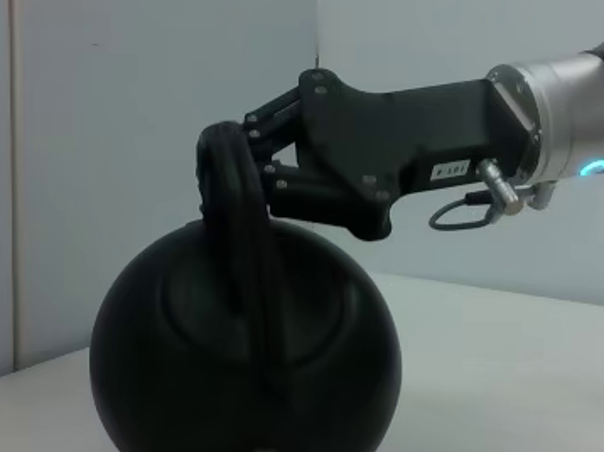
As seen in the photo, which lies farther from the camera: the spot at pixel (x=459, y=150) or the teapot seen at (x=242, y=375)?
The farther one is the spot at pixel (x=459, y=150).
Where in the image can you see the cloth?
I can't spot any cloth.
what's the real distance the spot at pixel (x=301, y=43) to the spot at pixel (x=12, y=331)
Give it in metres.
Looks like 0.412 m.
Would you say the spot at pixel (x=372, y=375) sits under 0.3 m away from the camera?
no
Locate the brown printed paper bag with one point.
I can't find the brown printed paper bag in this picture.
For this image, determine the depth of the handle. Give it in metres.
Approximately 0.372 m.
